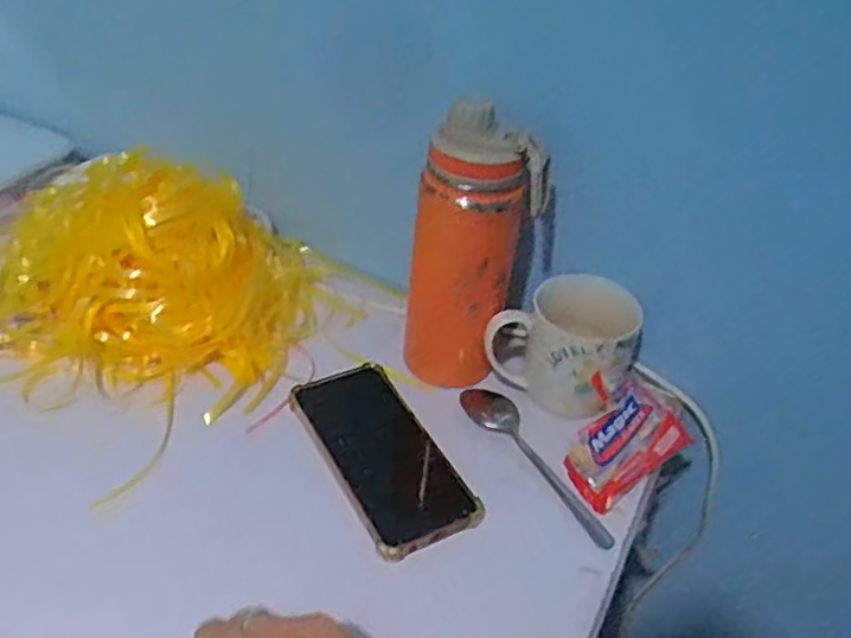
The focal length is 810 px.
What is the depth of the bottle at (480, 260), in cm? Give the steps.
Edge pixels: (493, 106), (421, 381)
True size ≈ 21.4 cm
Apparent size = √((493 - 421)² + (381 - 106)²) = 284 px
Distance from the camera = focal length · true size / apparent size = 810 · 21.4 / 284 = 61.0 cm
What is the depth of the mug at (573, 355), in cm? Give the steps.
Edge pixels: (483, 343), (639, 343)
True size ≈ 12.4 cm
Apparent size = 639 - 483 = 156 px
Distance from the camera = focal length · true size / apparent size = 810 · 12.4 / 156 = 64.4 cm
